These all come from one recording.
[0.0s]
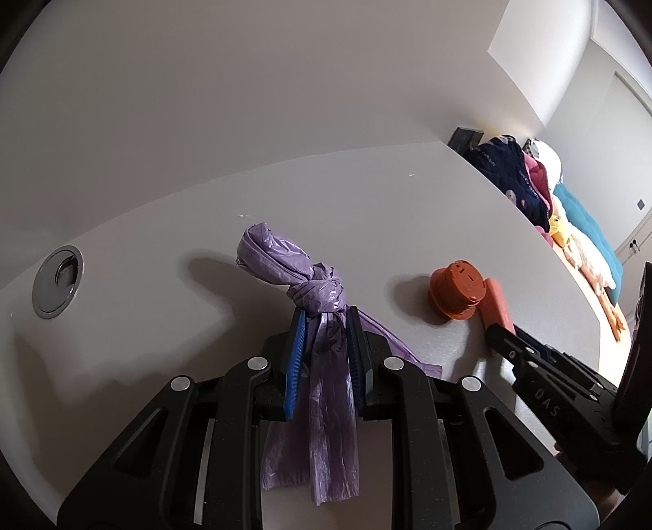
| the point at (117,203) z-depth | 15 centimetres. |
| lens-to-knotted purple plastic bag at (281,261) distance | 13 centimetres. |
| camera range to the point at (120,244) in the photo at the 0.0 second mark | 14 centimetres. |
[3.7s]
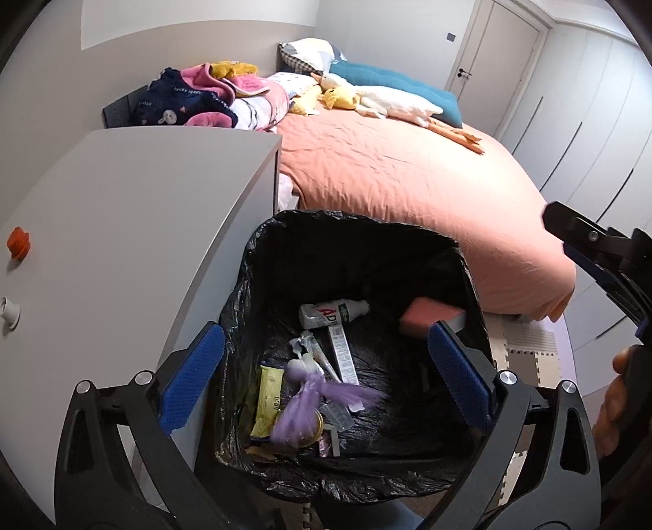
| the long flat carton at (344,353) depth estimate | 43 centimetres. |
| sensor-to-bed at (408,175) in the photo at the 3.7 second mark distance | 89 centimetres. |
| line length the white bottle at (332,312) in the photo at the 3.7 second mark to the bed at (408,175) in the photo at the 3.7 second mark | 67 centimetres. |
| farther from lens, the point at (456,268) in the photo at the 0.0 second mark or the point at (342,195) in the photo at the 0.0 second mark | The point at (342,195) in the photo at the 0.0 second mark. |
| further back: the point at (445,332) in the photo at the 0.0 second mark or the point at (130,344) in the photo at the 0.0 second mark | The point at (445,332) in the photo at the 0.0 second mark. |
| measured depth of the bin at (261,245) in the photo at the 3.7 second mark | 35 centimetres. |
